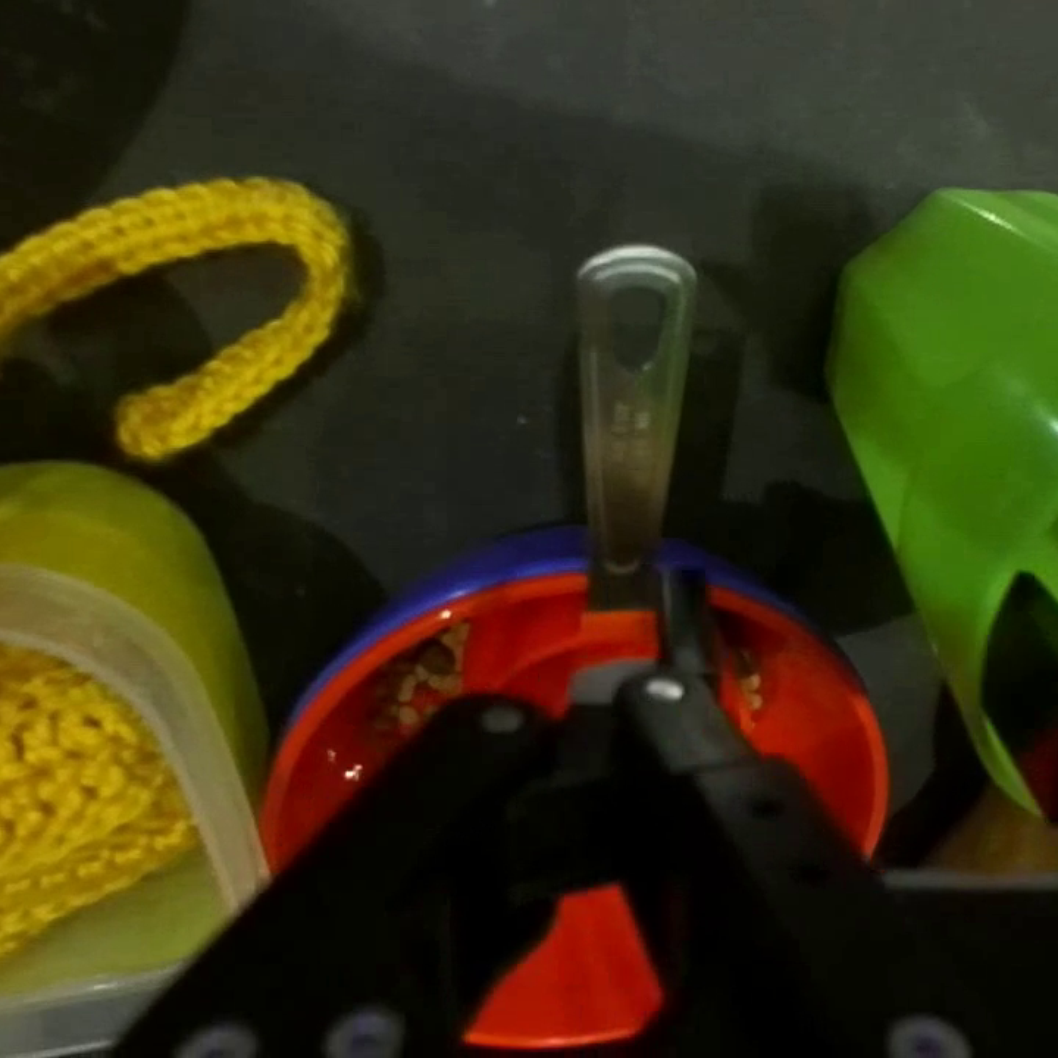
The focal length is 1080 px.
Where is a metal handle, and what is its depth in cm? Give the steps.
Position in the image: (629, 384)
Edges: (636, 246), (636, 573)
Size in pixels = 573 − 246 = 327 px
Actual size ≈ 6.0 cm
Distance from the camera = focal length × actual size ÷ size in pixels = 1080 × 6.0 ÷ 327 = 19.8 cm
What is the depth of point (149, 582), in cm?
19.8
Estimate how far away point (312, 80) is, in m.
0.200
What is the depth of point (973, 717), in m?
0.153
